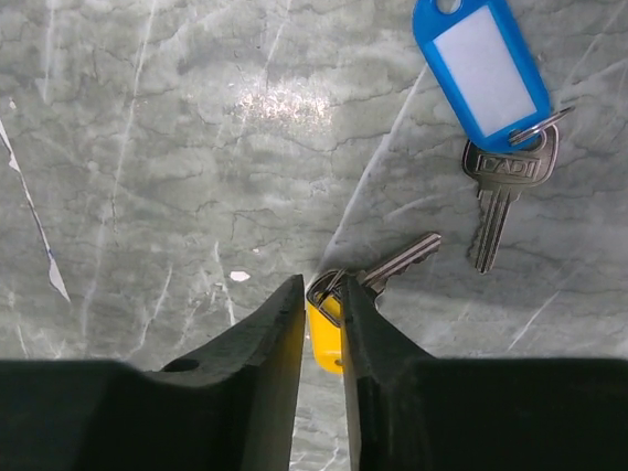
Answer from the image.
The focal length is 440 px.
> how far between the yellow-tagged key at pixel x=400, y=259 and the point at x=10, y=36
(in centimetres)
14.2 cm.
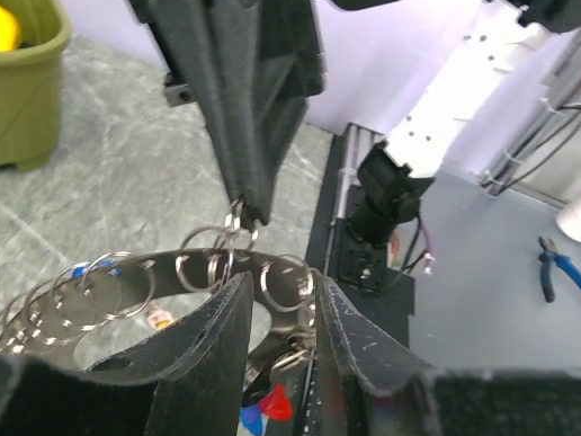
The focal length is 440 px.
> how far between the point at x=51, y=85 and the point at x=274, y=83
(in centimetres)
40.3 cm.
